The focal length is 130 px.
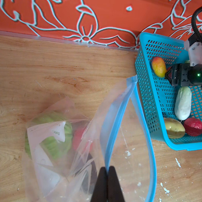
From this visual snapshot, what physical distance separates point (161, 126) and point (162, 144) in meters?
0.14

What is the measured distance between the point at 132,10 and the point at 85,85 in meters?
0.28

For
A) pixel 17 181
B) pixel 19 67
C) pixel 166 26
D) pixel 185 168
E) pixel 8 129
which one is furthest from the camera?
pixel 166 26

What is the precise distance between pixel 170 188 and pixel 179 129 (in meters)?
0.16

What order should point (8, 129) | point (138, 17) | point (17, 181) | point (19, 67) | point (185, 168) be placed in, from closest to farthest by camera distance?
point (17, 181) < point (8, 129) < point (19, 67) < point (185, 168) < point (138, 17)

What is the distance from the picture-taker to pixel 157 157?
38.6cm

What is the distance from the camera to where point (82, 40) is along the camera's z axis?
49.2 cm

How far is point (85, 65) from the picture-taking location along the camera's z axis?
0.44 m

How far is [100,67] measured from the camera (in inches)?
17.83

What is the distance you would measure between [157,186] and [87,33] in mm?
515

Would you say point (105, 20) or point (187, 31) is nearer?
point (105, 20)

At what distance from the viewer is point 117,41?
515 millimetres

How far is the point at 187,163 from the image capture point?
407mm

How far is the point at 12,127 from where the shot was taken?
0.32 m

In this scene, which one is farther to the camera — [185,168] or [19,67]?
[185,168]

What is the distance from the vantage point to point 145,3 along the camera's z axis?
15.50 inches

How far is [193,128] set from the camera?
0.40 meters

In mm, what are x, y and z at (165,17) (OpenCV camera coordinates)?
(230, -279, 442)

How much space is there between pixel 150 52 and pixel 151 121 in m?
0.26

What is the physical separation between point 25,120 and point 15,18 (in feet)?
0.96

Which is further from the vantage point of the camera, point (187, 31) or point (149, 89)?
point (187, 31)

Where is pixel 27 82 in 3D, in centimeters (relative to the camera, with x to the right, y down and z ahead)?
(-20.5, -4.9, 36.4)

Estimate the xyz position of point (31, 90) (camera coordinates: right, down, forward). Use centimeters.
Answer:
(-19.0, -2.9, 36.0)
